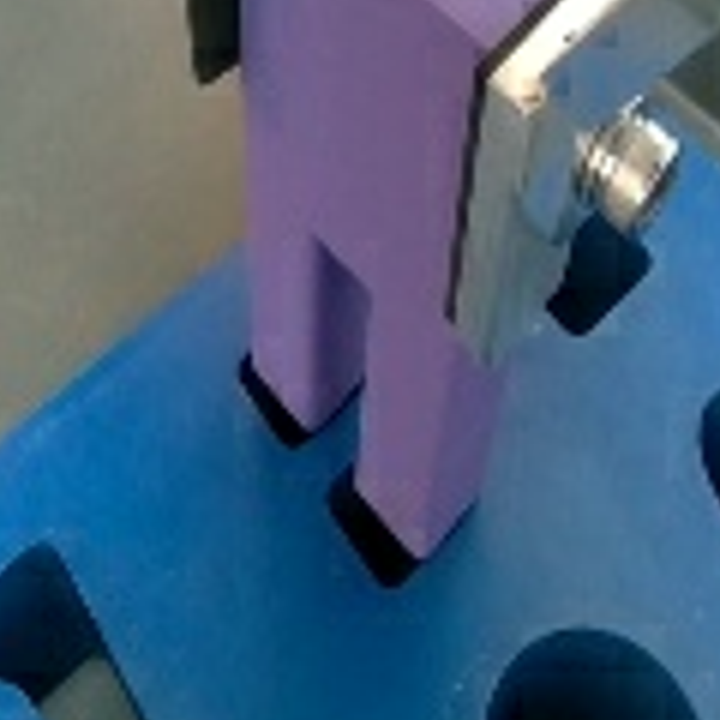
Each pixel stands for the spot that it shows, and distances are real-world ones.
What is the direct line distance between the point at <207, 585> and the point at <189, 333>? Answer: 4.9 cm
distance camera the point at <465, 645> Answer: 18.8 cm
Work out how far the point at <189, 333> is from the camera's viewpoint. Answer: 22.1 cm
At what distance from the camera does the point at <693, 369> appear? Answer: 21.6 cm
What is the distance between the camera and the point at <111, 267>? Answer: 29.3 cm
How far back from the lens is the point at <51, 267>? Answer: 29.4 cm
